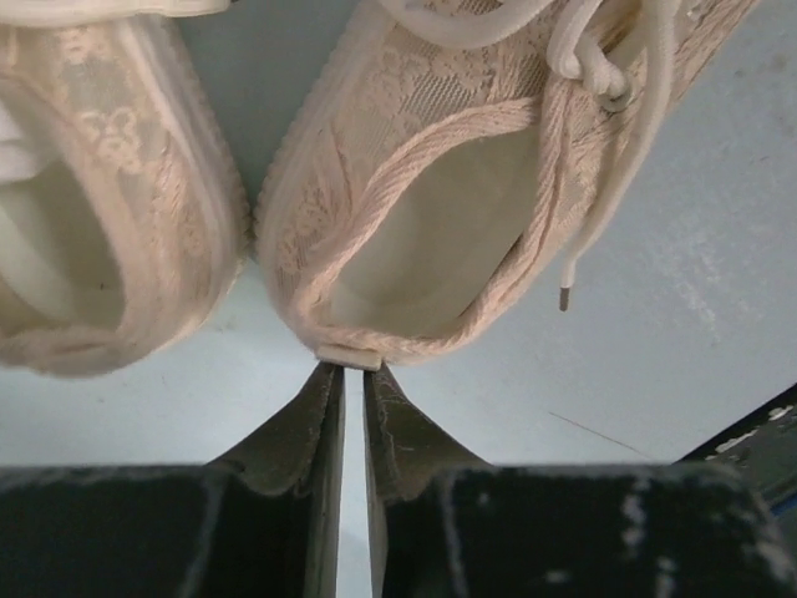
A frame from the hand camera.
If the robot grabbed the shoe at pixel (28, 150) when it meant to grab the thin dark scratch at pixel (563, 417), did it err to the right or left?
left

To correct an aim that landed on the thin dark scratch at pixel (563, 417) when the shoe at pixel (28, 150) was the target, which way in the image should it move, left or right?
left

